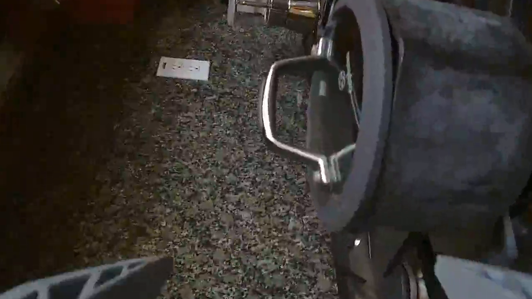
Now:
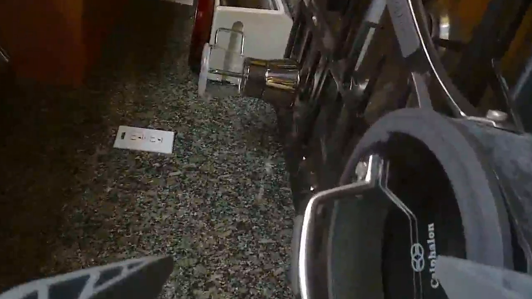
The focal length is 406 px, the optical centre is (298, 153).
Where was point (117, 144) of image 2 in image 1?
[160, 73]
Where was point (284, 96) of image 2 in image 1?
[308, 24]
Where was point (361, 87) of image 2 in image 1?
hidden
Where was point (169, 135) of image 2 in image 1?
[205, 64]
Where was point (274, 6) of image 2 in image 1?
out of view
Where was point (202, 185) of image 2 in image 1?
[234, 108]
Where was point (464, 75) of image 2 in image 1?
out of view
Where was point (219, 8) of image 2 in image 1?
out of view
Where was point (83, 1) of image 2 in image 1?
out of view
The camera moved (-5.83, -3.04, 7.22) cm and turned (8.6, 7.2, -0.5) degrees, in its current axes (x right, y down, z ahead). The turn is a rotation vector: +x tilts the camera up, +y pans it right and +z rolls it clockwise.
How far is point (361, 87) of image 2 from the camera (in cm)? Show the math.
Same point in image 1: hidden, so can't triangulate
Depth ≈ 51.6 cm
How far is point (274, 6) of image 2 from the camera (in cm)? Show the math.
Same point in image 1: out of view, so can't triangulate
Depth ≈ 98.1 cm
